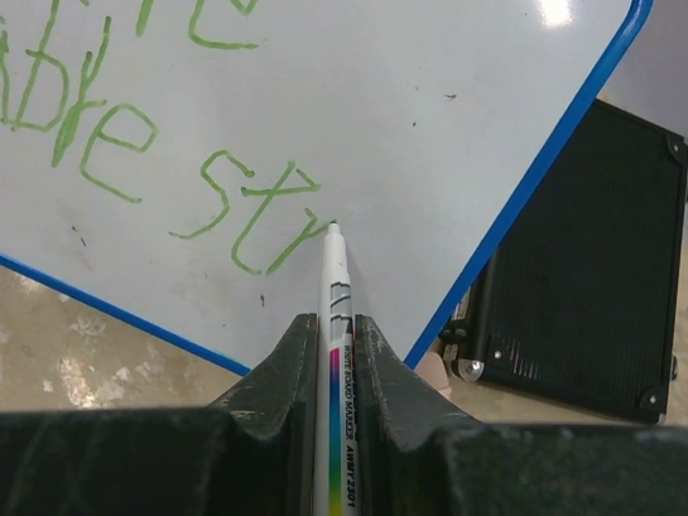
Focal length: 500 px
The distance between the lens and point (658, 162) is 19 inches.
Depth comparison of point (47, 482) and point (157, 323): the farther is point (157, 323).
A straight line from point (540, 232) to point (47, 482) would be 18 inches long.
Point (390, 145) sits 7 inches from the camera.
The straight-line distance between point (157, 323) and point (390, 145) is 5 inches.
